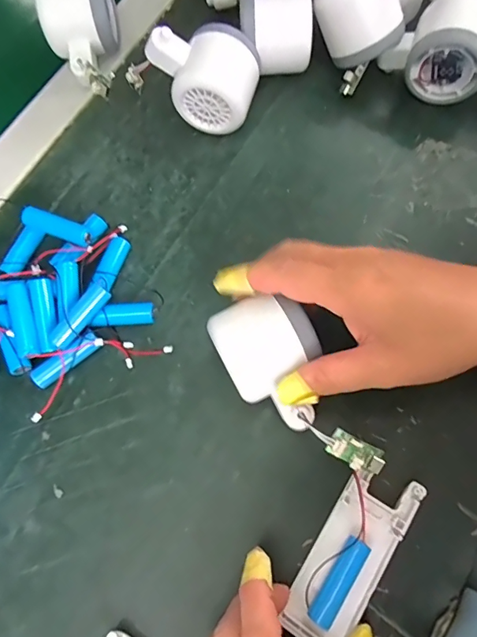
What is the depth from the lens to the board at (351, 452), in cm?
25.6
